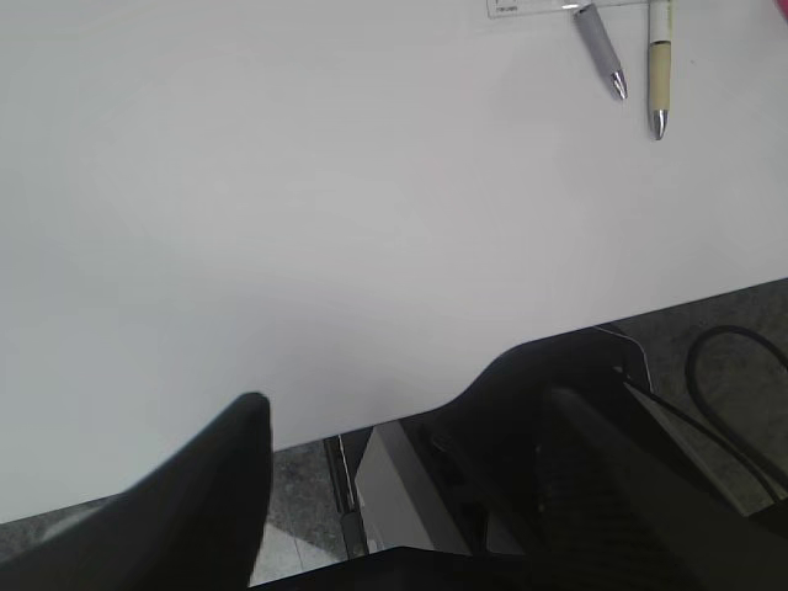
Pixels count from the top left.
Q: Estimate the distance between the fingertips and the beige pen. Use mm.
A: roughly 306 mm
